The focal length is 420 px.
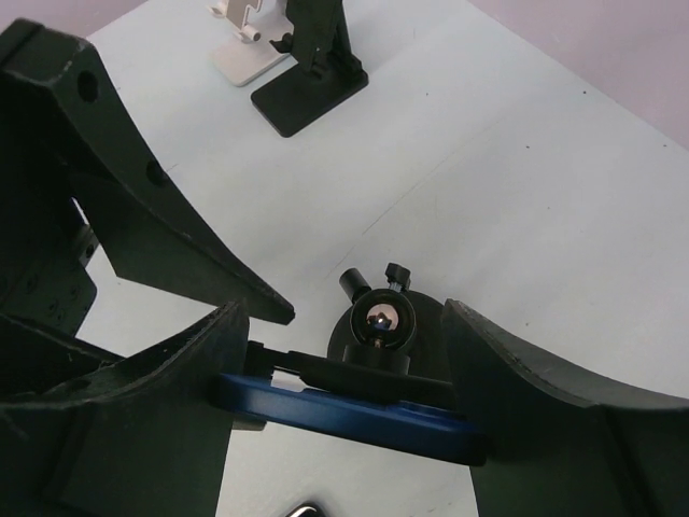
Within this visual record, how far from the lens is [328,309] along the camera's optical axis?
1.185ft

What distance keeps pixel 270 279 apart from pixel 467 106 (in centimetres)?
26.4

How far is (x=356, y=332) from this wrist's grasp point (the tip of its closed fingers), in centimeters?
3.0

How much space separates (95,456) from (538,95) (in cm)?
47.5

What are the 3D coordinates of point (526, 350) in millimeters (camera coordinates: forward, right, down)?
(96, 41, 20)

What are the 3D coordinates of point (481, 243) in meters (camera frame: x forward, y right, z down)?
(0.372, 0.117, -0.016)

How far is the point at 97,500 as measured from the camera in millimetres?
65

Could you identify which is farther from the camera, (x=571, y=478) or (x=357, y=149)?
(x=357, y=149)

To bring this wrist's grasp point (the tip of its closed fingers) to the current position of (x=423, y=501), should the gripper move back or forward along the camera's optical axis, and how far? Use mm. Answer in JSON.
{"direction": "forward", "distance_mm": 153}

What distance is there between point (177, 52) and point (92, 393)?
52.7cm

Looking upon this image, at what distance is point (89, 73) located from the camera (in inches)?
4.40

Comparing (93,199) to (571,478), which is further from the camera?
(93,199)

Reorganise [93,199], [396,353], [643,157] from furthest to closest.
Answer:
[643,157]
[396,353]
[93,199]

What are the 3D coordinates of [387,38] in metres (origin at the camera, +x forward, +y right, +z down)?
(0.473, 0.042, -0.252)

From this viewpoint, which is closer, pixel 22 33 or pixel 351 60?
pixel 22 33

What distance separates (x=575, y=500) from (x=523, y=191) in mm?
358

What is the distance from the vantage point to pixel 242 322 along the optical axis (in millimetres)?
140

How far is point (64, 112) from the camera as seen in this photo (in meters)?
0.105

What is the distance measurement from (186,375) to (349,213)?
311 mm

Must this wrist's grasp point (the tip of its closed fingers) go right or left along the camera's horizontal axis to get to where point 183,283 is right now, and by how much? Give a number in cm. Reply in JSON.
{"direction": "left", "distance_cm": 6.7}

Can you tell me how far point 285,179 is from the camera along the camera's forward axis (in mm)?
414

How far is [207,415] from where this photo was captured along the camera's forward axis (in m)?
0.105

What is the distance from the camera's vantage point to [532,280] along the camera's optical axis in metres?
0.355

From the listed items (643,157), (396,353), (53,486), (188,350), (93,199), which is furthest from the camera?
(643,157)

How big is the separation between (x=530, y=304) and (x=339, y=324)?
0.159m

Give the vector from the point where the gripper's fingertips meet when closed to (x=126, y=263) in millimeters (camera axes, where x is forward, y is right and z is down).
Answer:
(17, -88, -16)

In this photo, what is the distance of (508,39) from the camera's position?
1.500ft
